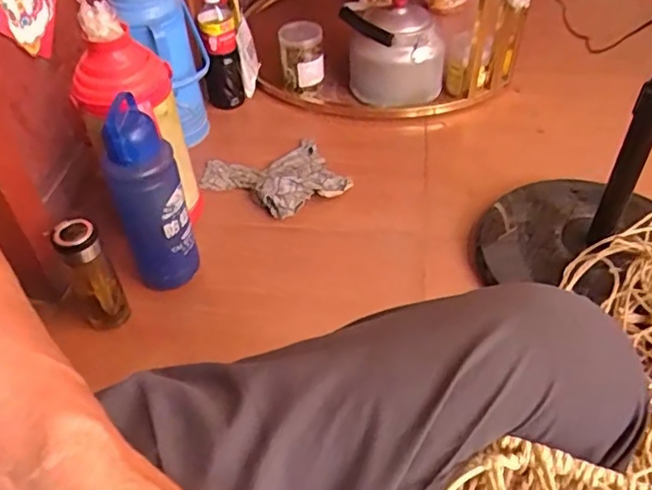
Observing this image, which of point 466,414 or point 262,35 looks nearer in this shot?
point 466,414

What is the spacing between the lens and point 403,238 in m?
1.042

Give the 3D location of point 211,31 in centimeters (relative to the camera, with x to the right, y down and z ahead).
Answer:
(-22.7, -42.5, 116.5)

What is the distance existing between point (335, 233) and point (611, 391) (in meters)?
0.747

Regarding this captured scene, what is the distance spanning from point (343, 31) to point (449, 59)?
0.236 m

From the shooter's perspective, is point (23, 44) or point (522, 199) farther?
point (522, 199)

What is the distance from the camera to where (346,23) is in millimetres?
1195

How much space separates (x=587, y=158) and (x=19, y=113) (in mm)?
1022

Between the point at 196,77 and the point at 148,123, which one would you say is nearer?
the point at 148,123

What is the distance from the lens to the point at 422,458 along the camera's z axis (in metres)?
0.312

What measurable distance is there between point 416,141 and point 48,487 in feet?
3.448

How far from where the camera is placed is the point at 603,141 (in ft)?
3.824

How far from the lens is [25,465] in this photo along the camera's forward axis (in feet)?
0.801

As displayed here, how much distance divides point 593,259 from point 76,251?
742 millimetres

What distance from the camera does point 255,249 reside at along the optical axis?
103.2cm

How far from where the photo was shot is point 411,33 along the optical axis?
44.79 inches

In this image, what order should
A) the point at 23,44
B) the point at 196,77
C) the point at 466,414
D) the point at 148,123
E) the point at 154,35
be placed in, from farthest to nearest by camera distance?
the point at 196,77 > the point at 154,35 > the point at 23,44 > the point at 148,123 > the point at 466,414

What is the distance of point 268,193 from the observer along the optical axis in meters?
1.061

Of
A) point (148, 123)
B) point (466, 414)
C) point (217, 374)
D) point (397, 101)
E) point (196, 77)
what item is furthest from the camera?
point (397, 101)

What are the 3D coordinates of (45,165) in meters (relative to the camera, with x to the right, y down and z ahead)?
(-0.484, -0.136, 1.011)

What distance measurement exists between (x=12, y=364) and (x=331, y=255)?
78.0cm

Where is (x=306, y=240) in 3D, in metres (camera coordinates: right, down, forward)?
(-0.034, -0.008, 1.043)

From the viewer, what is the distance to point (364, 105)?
1.251 metres
